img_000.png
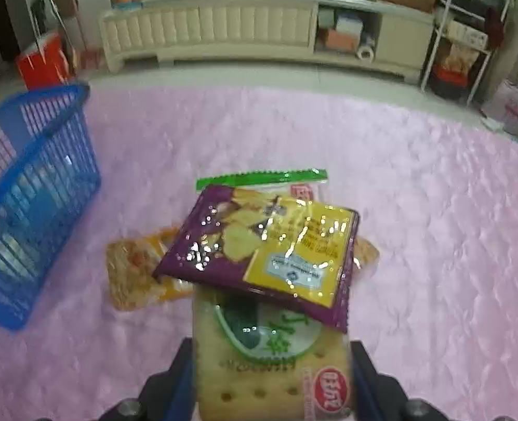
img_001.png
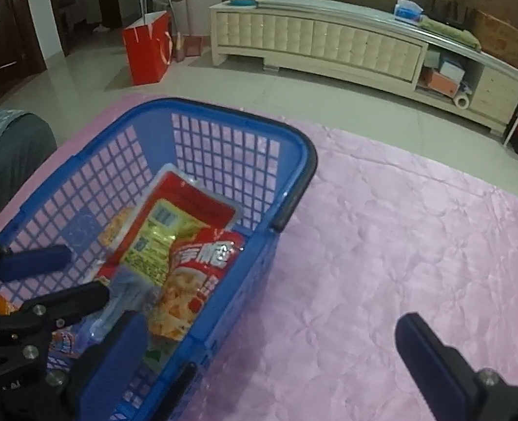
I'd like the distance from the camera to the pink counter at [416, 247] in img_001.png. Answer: I'd say 29.1 cm.
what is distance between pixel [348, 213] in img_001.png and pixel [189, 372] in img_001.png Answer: Close to 25.3 cm.
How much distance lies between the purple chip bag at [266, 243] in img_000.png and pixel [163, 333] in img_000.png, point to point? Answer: About 17.0 cm.
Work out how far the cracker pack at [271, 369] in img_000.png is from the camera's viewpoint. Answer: That's 8.5 cm.
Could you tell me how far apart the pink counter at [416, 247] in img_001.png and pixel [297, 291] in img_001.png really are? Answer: Looks like 14.3 cm.
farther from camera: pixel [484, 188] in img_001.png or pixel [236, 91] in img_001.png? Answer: Pixel [236, 91] in img_001.png sits farther back.
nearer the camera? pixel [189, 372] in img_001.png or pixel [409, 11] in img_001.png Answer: Pixel [189, 372] in img_001.png is closer.
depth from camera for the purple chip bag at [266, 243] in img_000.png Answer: I'd say 10.9 cm.
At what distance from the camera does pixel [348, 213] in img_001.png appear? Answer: Pixel [348, 213] in img_001.png sits about 32.1 cm away.
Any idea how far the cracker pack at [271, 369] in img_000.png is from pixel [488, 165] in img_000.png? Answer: I'd say 46.5 cm.
